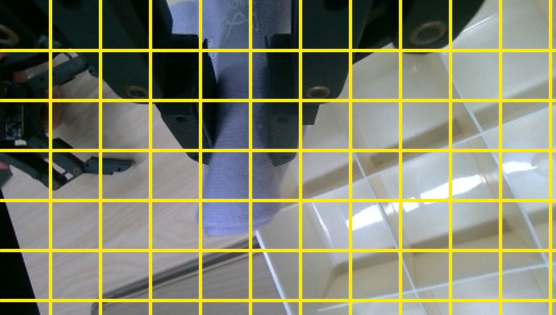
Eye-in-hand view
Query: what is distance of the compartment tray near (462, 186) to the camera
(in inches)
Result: ~7.3 inches
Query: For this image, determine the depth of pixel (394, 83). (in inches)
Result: ~7.8 inches
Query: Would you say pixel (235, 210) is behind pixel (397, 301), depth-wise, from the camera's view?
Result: no
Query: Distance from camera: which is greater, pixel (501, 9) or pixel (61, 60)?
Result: pixel (61, 60)
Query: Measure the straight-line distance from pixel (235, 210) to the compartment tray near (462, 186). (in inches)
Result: ~6.2 inches
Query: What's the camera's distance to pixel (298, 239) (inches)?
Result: ~7.6 inches
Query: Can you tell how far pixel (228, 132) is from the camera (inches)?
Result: ~3.6 inches
